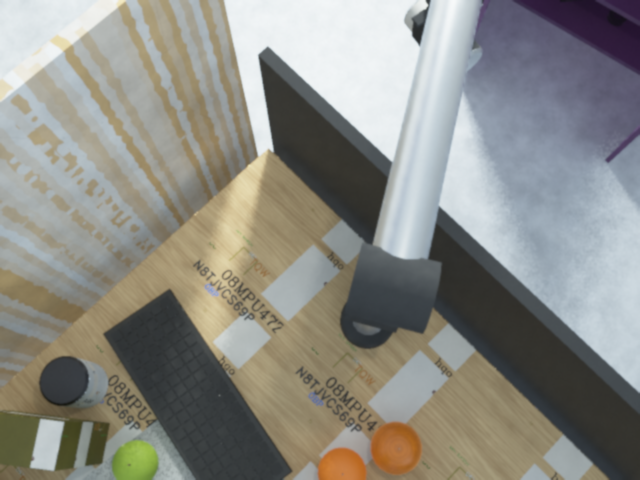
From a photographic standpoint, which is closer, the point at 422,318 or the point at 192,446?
the point at 422,318

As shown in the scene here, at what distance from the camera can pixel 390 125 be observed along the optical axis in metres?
2.130

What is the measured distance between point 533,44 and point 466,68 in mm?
1597

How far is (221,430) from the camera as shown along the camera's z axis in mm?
1137

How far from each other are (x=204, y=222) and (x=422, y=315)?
0.679 meters

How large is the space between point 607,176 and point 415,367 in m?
1.200

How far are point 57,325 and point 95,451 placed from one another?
0.304 metres

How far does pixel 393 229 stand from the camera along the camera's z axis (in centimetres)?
66.5

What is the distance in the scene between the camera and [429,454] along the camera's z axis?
1.147 m

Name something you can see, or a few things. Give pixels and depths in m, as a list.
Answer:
- keyboard (193, 395): 1.151 m
- box (50, 441): 0.940 m

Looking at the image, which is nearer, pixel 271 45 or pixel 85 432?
pixel 85 432

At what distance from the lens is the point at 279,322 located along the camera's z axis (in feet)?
3.937

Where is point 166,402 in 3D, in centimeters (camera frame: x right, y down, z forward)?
(-24.6, 26.0, 115.1)

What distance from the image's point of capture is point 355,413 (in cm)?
116.3

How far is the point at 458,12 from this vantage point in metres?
0.743

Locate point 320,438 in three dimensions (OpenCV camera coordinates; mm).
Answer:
(1, 318, 1153)

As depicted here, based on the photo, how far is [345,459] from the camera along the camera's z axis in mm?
1083

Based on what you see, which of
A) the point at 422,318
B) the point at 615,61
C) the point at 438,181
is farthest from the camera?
the point at 615,61
